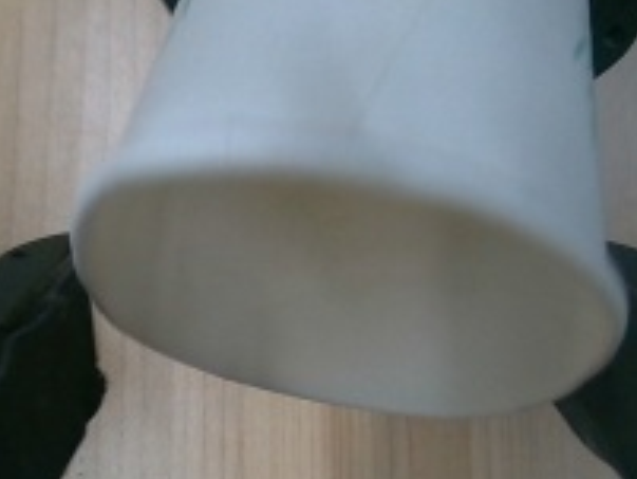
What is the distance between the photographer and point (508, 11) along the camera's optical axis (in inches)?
2.64

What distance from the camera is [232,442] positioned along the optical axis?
7.79 inches

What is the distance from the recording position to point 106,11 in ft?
0.766

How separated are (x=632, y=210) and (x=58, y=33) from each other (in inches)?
7.61

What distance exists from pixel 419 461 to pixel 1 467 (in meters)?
0.148

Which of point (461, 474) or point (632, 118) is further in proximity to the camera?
point (632, 118)

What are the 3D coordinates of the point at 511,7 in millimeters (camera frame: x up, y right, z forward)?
(22, 18, 67)

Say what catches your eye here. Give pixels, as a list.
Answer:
- cup (356, 147)

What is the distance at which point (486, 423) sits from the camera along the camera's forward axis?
0.651 ft

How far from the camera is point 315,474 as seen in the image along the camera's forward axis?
19.5cm

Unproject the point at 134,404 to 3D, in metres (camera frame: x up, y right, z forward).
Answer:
(-0.050, -0.055, 0.201)

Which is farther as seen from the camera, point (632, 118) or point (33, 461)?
point (632, 118)

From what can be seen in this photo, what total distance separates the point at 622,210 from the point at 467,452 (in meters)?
0.087

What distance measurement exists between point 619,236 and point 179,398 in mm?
141

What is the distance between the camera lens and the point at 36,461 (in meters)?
0.075

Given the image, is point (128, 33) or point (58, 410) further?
point (128, 33)

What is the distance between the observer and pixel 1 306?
7.5 centimetres

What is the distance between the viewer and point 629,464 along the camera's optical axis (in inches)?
3.29
